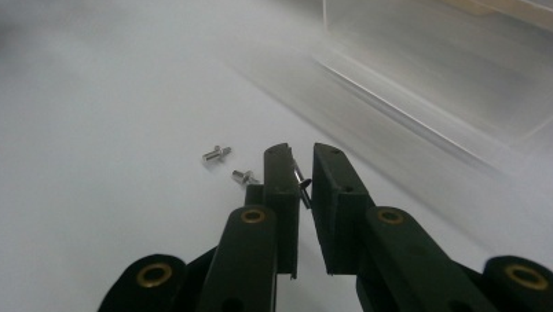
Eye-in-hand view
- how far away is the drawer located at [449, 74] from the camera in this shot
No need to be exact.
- 0.18 metres
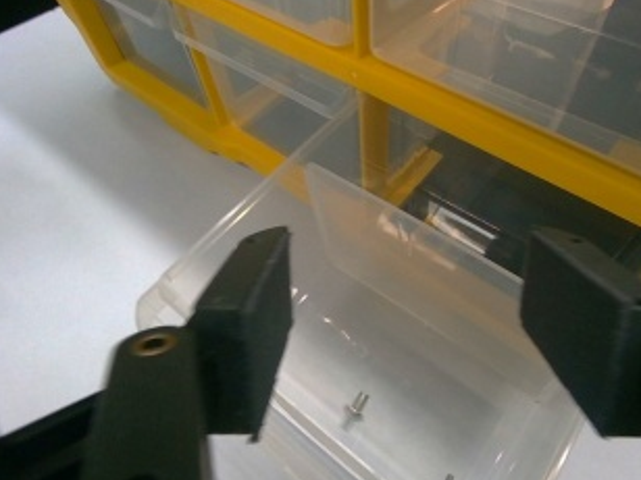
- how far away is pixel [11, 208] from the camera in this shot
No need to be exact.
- 0.31 metres
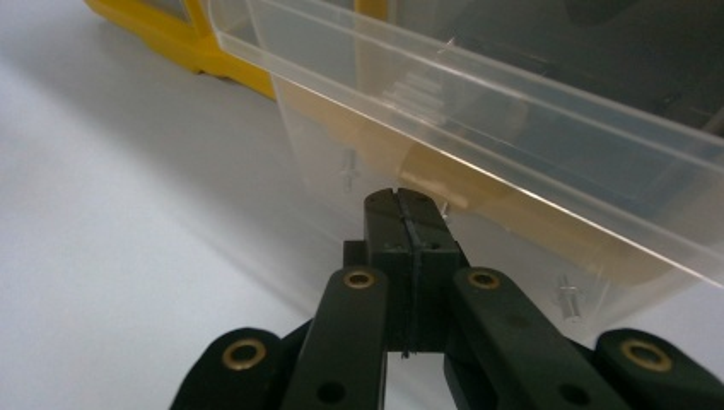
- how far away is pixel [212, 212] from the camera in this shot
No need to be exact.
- 0.18 metres
